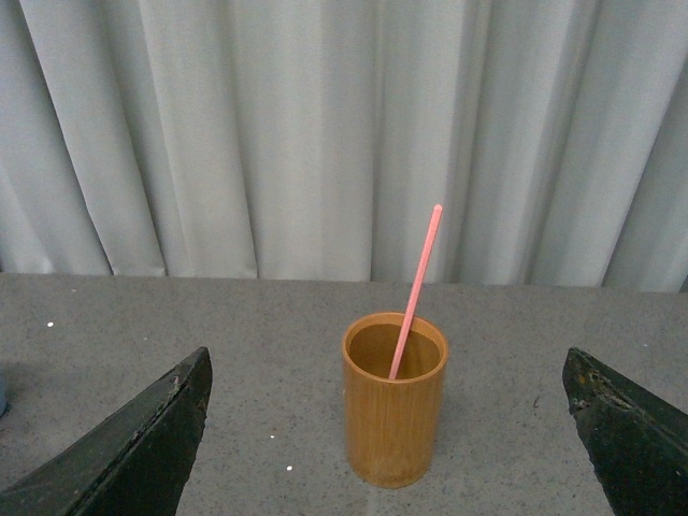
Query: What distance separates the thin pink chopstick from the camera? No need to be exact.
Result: 14 inches
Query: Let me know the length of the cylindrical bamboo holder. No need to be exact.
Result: 6 inches
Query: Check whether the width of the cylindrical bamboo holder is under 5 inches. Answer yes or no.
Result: yes
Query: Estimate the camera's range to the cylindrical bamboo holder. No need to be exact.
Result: 13 inches
